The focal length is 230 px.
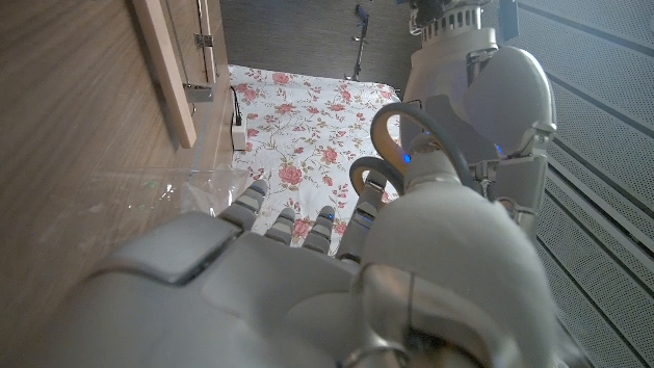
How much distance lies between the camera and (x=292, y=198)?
0.75m

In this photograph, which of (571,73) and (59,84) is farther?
(571,73)

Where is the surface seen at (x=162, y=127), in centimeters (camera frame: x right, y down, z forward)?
(-20.1, -6.4, 29.1)

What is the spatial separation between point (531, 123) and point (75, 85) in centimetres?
28.4

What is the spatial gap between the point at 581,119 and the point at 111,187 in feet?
5.43

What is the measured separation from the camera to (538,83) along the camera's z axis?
12.3 centimetres

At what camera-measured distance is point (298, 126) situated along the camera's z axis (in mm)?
987

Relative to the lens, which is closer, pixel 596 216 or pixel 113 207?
pixel 113 207

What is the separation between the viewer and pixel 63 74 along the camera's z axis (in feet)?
0.51

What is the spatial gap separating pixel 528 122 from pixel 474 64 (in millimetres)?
66

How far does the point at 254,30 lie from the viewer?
71.74 inches

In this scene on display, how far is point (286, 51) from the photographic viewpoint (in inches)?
77.02

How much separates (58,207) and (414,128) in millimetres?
255

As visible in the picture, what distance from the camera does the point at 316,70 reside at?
2092 mm

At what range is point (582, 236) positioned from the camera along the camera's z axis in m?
1.05

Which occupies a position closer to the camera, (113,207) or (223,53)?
(113,207)

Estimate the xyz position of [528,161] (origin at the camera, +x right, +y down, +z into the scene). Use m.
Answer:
(0.110, -0.011, 0.123)

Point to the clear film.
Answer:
[173, 186]
